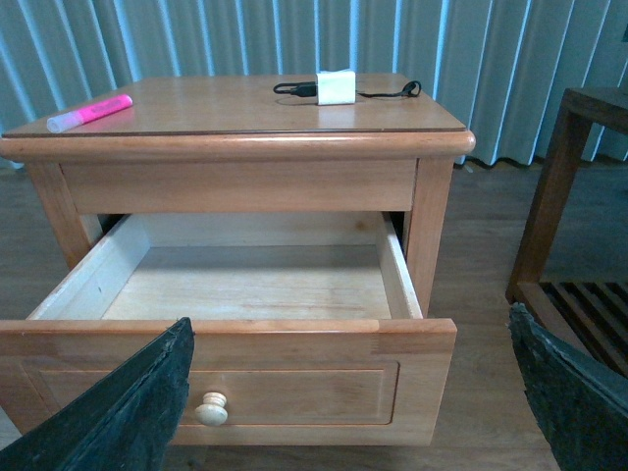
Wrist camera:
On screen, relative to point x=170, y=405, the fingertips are higher.
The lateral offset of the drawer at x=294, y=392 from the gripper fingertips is 0.9 in left.
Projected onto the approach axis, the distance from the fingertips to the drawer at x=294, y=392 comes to 5.1 in.
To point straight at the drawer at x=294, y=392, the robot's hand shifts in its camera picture down.
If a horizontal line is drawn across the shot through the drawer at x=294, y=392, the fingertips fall above it.
